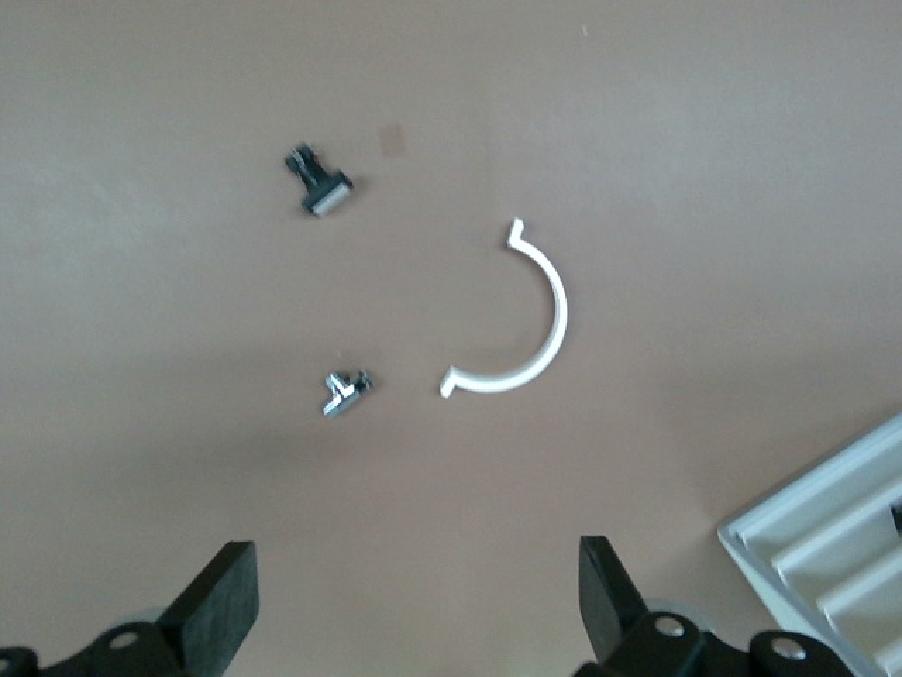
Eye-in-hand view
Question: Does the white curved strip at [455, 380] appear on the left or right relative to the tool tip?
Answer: right

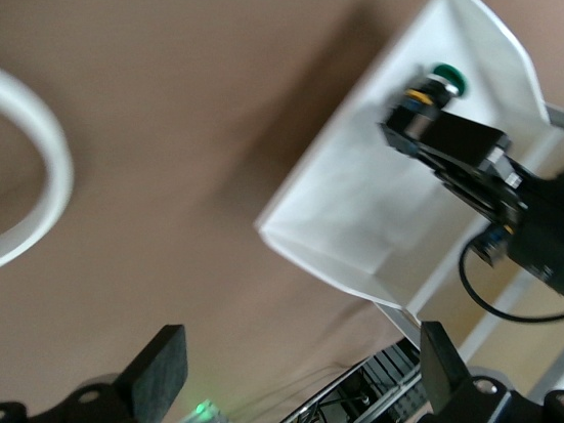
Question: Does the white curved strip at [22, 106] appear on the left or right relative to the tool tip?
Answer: left

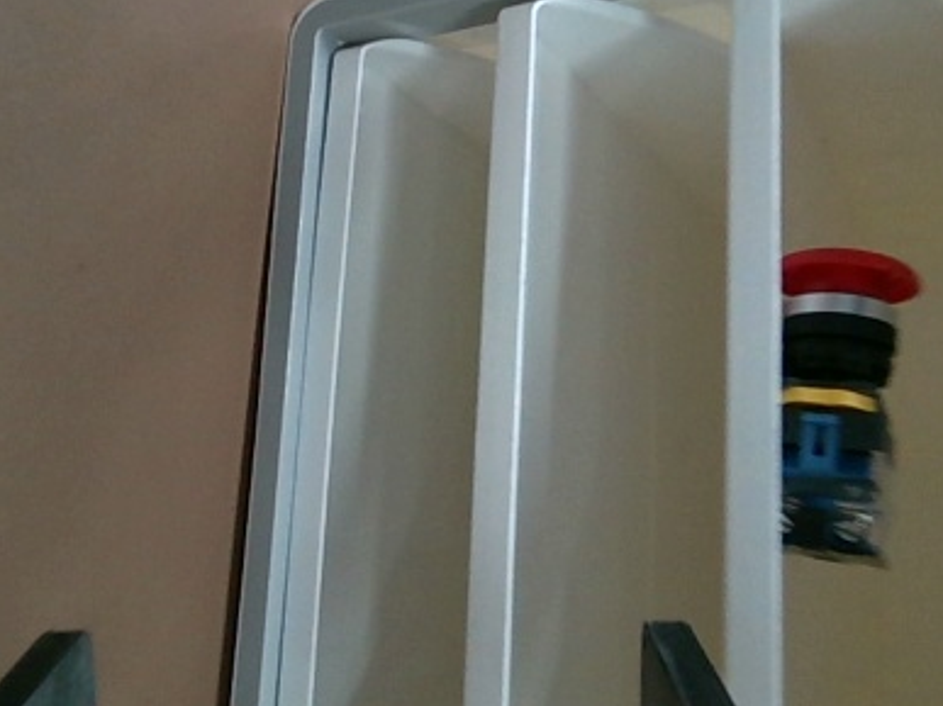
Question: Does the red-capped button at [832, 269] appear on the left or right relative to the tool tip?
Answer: right

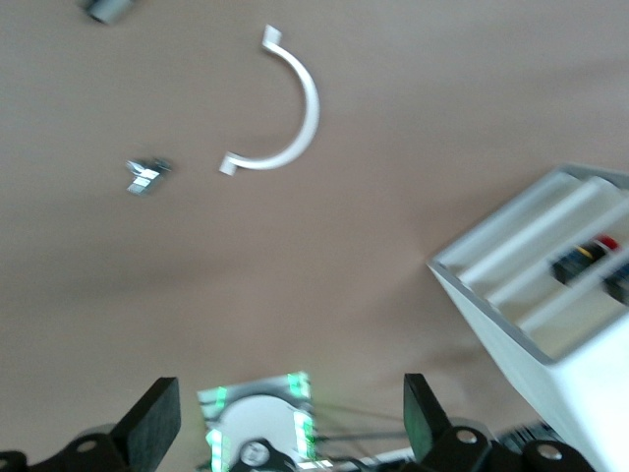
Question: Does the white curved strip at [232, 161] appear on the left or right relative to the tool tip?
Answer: left

